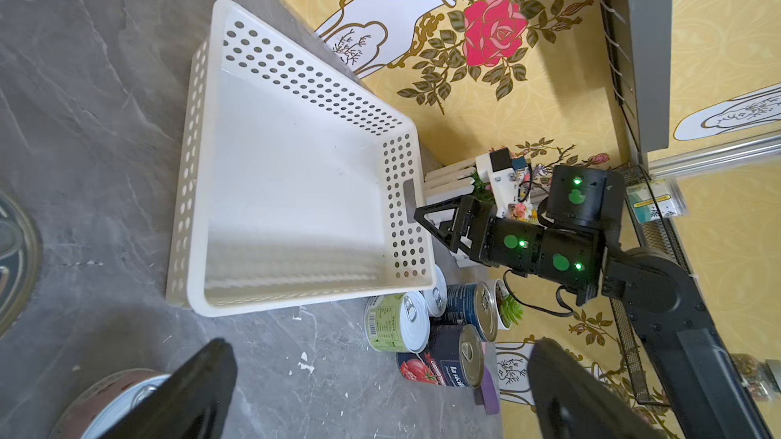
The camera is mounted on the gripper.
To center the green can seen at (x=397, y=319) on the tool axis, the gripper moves 2.8cm to the right and 25.4cm down.
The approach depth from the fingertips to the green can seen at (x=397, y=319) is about 22.9cm.
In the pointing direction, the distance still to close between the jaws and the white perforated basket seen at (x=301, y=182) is 30.0cm.
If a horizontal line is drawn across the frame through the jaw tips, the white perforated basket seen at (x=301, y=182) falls above it.
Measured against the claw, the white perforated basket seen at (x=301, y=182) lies left.
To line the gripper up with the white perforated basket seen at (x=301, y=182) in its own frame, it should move 9.8cm to the left and 9.7cm down.
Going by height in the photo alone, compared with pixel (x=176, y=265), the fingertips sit lower.
